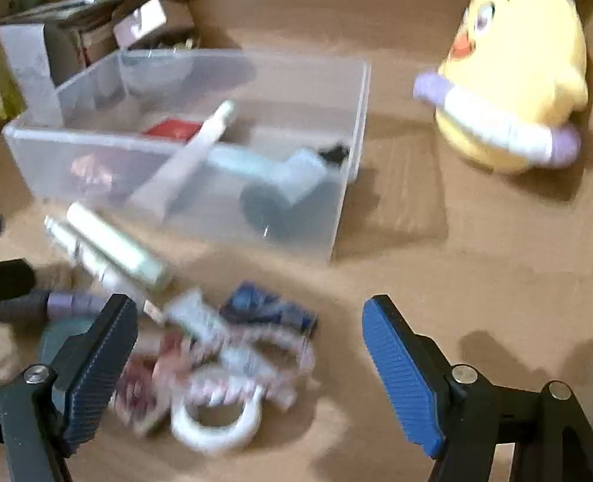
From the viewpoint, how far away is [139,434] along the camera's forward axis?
13.6 cm

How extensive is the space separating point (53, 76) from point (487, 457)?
448mm

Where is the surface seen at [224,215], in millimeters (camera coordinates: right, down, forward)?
(-43, -16, 216)

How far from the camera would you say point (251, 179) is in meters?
0.189

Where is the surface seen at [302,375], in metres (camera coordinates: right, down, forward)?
(0.004, 0.068, 0.176)

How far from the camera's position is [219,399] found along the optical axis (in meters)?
0.139

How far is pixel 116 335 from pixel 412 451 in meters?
0.143

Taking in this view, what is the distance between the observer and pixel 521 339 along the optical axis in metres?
0.187

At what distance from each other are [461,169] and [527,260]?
0.353ft

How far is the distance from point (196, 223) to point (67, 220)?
0.373 feet

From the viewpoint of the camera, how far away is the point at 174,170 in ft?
0.643

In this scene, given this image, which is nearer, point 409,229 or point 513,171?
point 409,229

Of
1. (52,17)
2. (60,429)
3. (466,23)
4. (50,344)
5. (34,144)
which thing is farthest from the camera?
(52,17)

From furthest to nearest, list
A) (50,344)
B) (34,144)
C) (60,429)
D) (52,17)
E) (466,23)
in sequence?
(52,17)
(466,23)
(34,144)
(50,344)
(60,429)

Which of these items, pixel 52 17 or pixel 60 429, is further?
pixel 52 17

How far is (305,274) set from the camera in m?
0.222

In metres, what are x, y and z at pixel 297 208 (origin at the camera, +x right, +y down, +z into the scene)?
(0.001, -0.018, 0.197)

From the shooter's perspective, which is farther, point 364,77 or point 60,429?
point 364,77

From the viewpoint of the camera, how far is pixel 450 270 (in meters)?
0.224

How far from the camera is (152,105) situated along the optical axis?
34.4 centimetres

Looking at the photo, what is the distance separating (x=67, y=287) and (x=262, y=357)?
0.448 feet

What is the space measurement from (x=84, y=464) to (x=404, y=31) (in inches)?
17.98

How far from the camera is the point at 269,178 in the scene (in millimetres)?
184
